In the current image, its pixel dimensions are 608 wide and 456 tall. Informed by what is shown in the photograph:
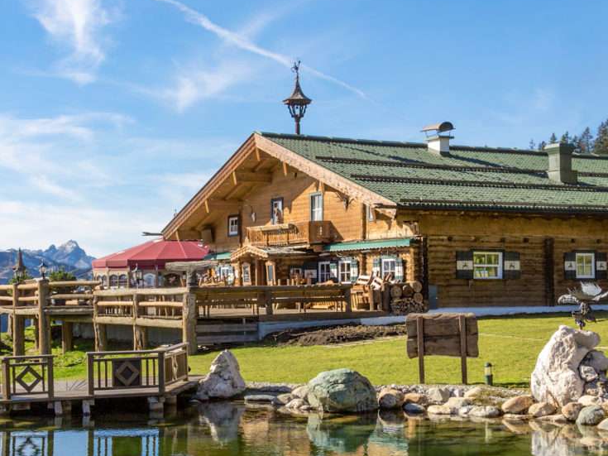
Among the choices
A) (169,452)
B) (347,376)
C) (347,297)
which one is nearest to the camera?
(169,452)

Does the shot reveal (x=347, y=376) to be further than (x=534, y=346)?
No

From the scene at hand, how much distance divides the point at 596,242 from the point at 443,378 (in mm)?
19918

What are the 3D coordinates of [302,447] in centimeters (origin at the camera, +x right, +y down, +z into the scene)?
(-3, 391, 1598)

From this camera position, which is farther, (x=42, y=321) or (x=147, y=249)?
(x=147, y=249)

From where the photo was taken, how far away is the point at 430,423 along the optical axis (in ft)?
58.4

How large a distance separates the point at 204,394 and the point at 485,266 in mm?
17724

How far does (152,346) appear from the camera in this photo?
31.2 metres

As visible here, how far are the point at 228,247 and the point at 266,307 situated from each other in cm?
1453

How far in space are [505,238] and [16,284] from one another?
62.3ft

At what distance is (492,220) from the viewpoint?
36226mm

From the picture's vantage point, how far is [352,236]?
37.6m

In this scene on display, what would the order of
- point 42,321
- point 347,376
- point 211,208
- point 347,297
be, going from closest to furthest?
point 347,376 < point 42,321 < point 347,297 < point 211,208

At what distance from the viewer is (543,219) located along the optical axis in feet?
123

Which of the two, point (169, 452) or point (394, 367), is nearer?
point (169, 452)

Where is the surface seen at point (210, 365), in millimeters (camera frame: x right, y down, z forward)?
(-2660, 3915, 25474)

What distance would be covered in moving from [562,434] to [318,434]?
175 inches

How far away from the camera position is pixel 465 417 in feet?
59.2

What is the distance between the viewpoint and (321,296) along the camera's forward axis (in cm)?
3336

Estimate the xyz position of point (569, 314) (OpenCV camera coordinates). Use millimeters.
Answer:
(9924, 3246, 34030)

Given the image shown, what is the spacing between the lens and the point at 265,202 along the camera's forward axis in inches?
1703

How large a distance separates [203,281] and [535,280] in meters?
17.9

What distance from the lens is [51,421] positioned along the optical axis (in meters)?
19.6
